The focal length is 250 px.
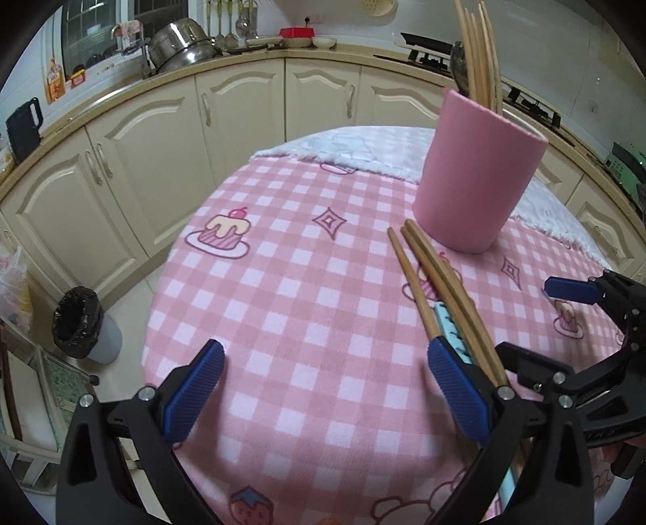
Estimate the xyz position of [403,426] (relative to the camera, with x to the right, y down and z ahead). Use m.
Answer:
(0.039, 0.078, 0.102)

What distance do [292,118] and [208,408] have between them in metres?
1.227

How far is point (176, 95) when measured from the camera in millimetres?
592

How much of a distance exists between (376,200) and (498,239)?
123 millimetres

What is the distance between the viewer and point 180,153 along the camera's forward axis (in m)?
0.765

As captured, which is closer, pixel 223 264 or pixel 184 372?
pixel 184 372

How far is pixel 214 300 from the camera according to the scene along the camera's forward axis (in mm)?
138

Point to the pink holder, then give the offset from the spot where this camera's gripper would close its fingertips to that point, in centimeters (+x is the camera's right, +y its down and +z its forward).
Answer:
(477, 174), offset (9.6, -9.6, -0.3)

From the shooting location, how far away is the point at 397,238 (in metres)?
0.177

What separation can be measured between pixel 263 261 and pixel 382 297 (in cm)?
7.9

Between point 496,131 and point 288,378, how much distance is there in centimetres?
17.8

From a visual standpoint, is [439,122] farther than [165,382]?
Yes

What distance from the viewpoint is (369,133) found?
0.302 metres

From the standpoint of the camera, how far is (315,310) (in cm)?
14.0

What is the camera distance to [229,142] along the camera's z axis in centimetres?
91.6

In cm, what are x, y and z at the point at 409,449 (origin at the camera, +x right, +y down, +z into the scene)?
(4.2, 8.8, 9.4)

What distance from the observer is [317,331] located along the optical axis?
13.2 cm

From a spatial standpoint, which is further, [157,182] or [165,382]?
[157,182]
